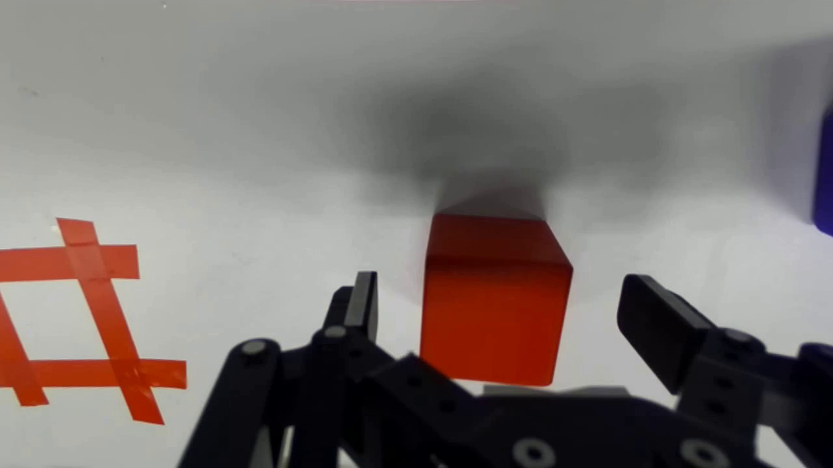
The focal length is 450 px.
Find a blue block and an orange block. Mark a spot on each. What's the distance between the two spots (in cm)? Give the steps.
Blue block: at (827, 175), depth: about 17.2 cm
Orange block: at (496, 325), depth: about 15.7 cm
Difference in the image plane: about 14.2 cm
Depth difference = 17.2 - 15.7 = 1.5 cm
Distance = sqrt(difference in the image plane^2 + depth difference^2) = sqrt(14.2^2 + 1.5^2) = 14.3 cm
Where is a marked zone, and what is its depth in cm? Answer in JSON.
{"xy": [105, 305], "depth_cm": 23.1}
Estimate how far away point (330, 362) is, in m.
0.103
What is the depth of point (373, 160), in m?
0.192
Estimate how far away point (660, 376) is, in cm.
13.5
